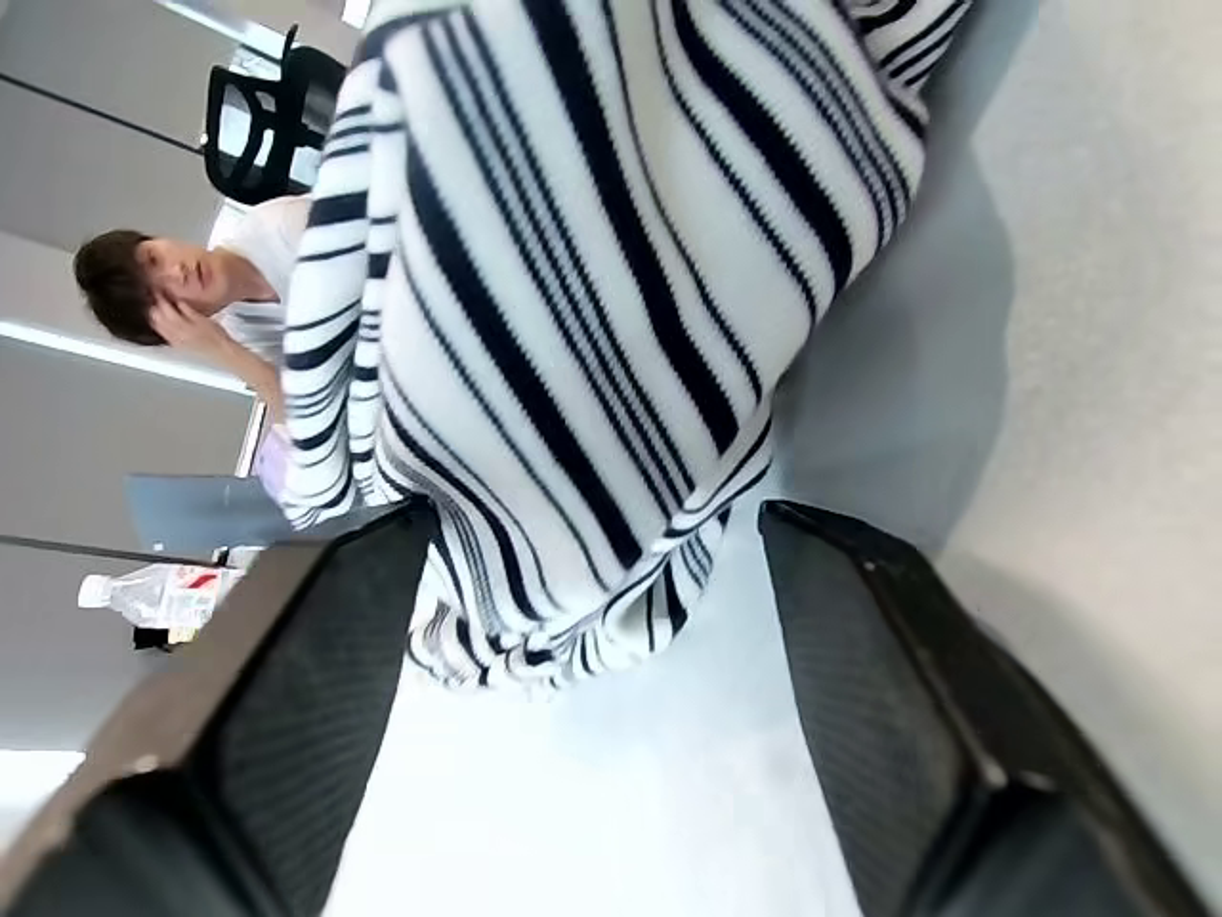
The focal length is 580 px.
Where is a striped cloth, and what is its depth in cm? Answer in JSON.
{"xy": [592, 214], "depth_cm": 7.3}
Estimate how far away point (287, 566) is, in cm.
6.8
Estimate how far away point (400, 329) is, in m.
0.08
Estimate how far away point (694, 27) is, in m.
0.07
